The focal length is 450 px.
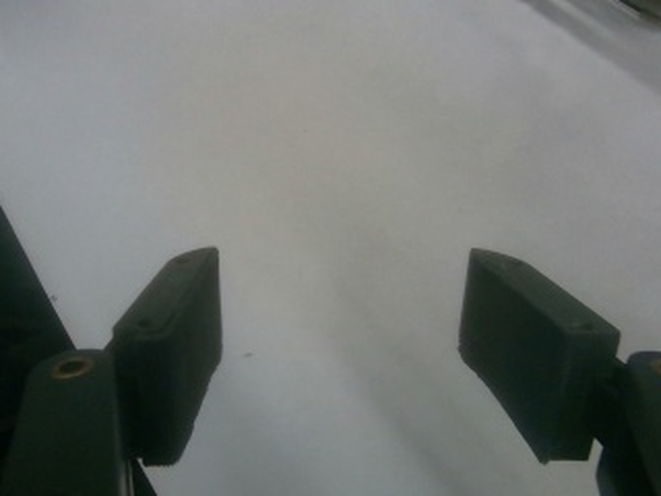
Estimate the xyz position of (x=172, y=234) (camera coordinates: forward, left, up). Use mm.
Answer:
(188, 68, 6)

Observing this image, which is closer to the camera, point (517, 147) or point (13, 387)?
point (517, 147)

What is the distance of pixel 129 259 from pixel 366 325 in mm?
104

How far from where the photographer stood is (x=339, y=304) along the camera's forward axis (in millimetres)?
172

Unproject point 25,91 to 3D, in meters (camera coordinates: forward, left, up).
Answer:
(0.222, 0.159, 0.081)

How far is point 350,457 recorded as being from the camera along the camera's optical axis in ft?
0.51

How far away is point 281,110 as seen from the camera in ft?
0.66

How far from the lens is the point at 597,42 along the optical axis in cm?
19.2

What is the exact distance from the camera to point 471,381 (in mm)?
159

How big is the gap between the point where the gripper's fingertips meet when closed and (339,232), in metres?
0.07

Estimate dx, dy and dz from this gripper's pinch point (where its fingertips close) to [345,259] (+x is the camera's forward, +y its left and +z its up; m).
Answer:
(0.064, -0.004, 0.002)

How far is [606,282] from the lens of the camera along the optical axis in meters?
0.16

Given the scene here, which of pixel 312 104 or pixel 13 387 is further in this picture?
pixel 13 387

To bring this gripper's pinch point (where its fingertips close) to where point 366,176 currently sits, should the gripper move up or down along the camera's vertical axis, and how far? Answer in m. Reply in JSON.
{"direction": "up", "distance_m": 0.036}

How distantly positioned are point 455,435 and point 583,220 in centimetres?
9.1

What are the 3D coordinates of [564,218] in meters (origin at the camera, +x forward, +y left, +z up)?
(0.172, -0.087, 0.011)

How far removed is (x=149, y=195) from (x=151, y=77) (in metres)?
0.06

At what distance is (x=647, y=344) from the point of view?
0.514 ft

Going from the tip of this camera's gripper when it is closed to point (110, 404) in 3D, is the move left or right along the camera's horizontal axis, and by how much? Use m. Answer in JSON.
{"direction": "left", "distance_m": 0.030}

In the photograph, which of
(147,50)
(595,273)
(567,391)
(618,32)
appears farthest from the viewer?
(147,50)

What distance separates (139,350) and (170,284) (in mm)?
19

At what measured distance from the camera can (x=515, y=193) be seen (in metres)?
0.18

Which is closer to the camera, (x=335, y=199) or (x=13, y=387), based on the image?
(x=335, y=199)

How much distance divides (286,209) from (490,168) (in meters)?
0.08

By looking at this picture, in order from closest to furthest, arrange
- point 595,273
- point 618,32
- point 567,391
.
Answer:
point 567,391
point 595,273
point 618,32

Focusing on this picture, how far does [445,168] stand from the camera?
183mm

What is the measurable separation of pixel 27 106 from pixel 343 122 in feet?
0.54
